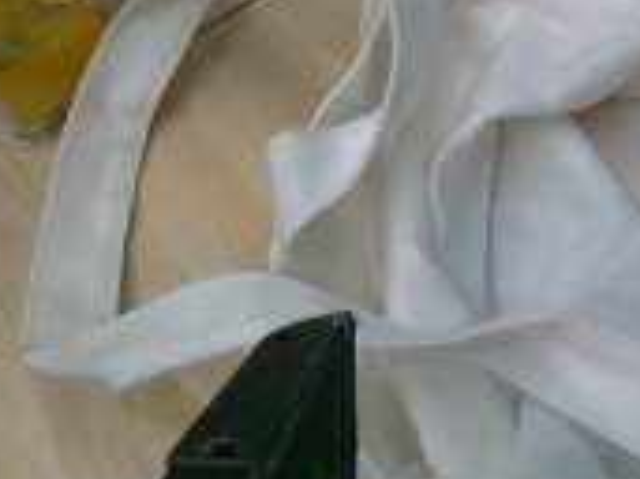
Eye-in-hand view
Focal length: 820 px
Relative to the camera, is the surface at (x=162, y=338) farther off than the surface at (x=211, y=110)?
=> no
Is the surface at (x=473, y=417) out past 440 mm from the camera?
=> no
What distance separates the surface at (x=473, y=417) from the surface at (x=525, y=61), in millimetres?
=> 100
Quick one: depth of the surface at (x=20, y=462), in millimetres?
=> 241
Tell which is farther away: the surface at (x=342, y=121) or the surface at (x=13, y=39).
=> surface at (x=13, y=39)
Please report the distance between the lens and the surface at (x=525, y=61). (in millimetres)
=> 221
